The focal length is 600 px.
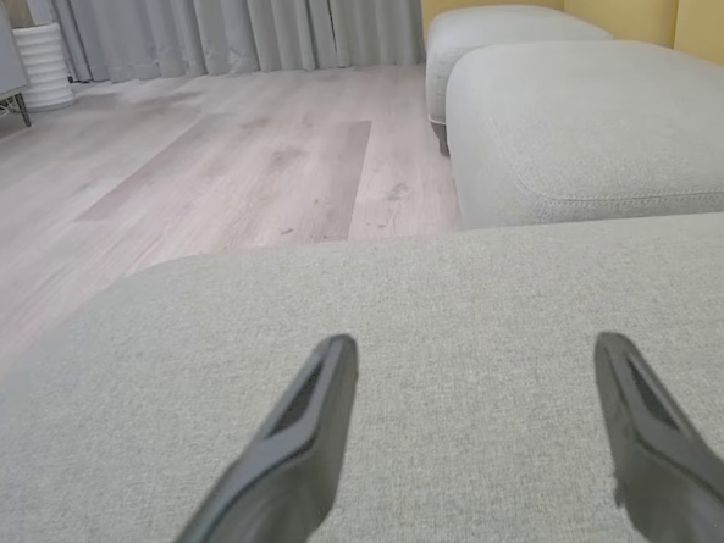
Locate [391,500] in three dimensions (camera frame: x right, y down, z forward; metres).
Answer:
(0.011, 0.091, 0.234)

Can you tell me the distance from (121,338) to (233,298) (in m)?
0.071

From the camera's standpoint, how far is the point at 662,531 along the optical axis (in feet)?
0.234

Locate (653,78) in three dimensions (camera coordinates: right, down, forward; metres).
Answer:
(0.506, -0.341, 0.990)

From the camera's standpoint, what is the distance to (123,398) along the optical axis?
335mm

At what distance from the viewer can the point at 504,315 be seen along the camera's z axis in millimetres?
335

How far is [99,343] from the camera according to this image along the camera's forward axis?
402 mm

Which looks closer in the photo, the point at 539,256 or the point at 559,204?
the point at 539,256

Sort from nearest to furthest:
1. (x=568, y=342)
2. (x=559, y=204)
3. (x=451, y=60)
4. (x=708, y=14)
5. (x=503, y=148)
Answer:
(x=568, y=342) → (x=559, y=204) → (x=503, y=148) → (x=708, y=14) → (x=451, y=60)

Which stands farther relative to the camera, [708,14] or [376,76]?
[376,76]

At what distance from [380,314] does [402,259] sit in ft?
0.277

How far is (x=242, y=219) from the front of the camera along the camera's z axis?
1.599 metres

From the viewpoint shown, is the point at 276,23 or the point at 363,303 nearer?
the point at 363,303

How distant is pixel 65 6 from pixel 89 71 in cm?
34.5

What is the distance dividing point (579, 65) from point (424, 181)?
0.654 meters

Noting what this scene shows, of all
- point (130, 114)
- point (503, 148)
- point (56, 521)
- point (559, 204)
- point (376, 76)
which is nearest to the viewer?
point (56, 521)

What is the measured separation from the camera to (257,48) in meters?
3.689

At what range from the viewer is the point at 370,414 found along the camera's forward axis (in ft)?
0.919

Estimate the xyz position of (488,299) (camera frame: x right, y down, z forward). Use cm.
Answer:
(7.6, 1.7, 35.5)

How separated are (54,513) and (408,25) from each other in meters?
3.654

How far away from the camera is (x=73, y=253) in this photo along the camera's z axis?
4.995 feet

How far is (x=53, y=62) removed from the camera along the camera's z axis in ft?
10.078

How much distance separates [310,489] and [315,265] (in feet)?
1.236
